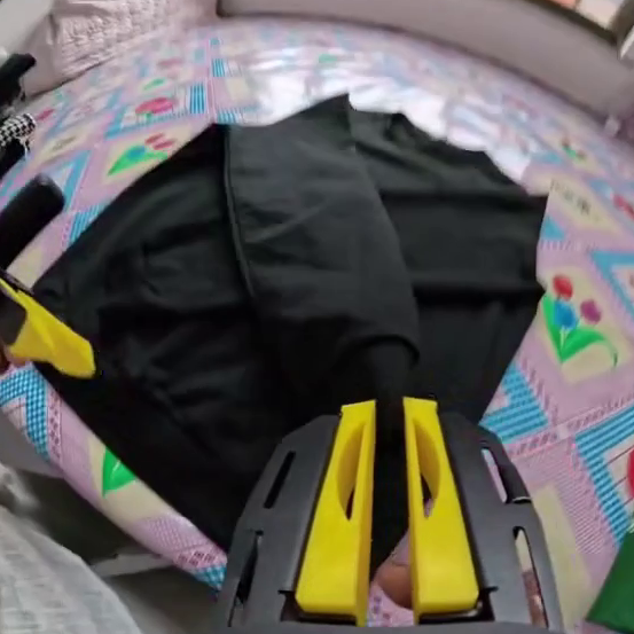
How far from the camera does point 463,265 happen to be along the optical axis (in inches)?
19.05

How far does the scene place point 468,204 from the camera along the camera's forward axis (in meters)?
0.57

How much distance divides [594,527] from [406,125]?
0.93 m

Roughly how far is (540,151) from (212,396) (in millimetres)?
1082

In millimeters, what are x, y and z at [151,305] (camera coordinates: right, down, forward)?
(-224, -26, 426)

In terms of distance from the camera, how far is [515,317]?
0.44 metres

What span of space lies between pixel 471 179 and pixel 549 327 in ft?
1.22

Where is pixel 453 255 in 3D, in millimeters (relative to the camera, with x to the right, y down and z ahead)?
(213, -109, 496)

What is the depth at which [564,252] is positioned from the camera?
538 mm

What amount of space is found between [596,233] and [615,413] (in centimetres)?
48.7

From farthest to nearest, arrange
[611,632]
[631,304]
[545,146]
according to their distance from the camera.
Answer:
[545,146], [631,304], [611,632]

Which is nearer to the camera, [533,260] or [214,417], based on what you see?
[214,417]

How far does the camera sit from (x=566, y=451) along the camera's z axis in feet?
1.05

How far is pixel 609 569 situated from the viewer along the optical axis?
215 millimetres

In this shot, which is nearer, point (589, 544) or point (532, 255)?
point (589, 544)

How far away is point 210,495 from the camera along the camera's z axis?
30.0 centimetres

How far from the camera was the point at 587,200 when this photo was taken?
679 millimetres

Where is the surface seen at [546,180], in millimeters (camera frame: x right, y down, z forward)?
(563, -407, 698)

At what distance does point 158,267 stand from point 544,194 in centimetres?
78.7

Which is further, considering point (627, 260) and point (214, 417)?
point (627, 260)

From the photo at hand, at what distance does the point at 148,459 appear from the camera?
32.2 cm

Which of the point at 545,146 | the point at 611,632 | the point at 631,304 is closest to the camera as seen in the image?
the point at 611,632

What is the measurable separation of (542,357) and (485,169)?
49.5cm
